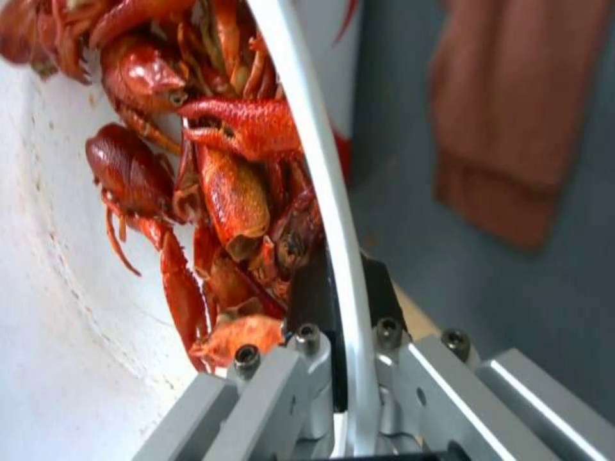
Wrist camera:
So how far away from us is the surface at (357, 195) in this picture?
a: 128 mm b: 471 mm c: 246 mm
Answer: b
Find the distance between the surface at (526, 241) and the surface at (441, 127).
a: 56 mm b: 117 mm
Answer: b
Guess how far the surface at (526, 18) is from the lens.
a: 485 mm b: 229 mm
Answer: b
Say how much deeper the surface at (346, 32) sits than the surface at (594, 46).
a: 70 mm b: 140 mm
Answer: b
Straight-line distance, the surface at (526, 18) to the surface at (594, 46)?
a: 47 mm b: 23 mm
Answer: a
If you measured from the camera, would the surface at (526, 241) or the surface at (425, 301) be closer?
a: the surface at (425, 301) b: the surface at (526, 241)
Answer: b
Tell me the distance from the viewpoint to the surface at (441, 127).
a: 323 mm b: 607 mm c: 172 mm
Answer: a
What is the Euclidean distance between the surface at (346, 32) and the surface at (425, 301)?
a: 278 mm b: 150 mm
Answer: a
